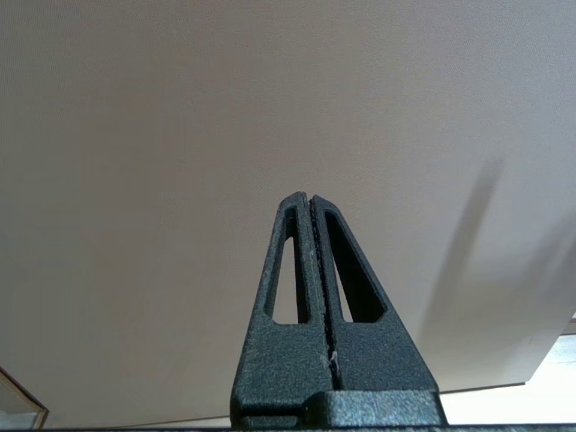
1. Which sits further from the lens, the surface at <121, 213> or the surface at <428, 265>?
That would be the surface at <428, 265>.
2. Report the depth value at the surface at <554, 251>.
About 54.6 centimeters.
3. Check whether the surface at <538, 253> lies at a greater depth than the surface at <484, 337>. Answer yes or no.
no
